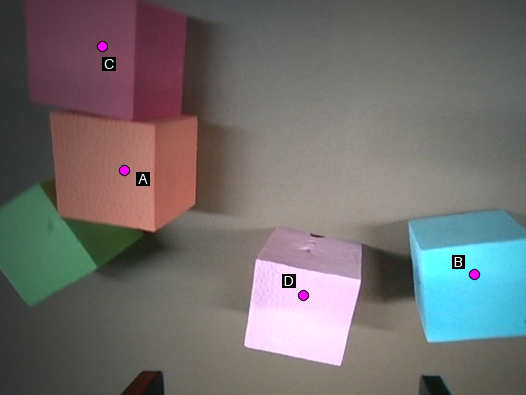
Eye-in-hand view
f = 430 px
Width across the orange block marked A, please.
8.1 cm or so.

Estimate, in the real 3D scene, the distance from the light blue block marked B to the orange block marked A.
roughly 19.9 cm

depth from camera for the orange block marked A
Around 23.4 cm.

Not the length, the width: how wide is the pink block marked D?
Around 6.0 cm across.

